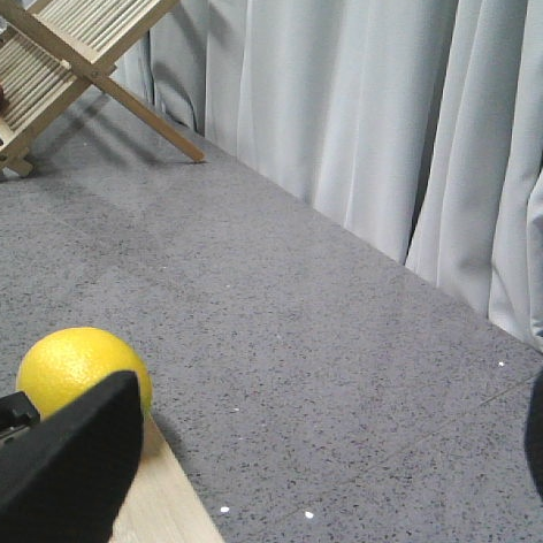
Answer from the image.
Splitting the image down the middle, would the left piece hold less or more of the board located at [162, 509] than the right piece?
A) less B) more
B

If the robot kept only the left half of the image, would the lemon still be visible?
A) yes B) no
A

Suppose the right side of the image were blacked out. Would the part of the board located at [162, 509] be hidden?
A) no B) yes
A

Which way should the lemon slide to get farther from the centre of the photo, right or left?
A) right B) left
B

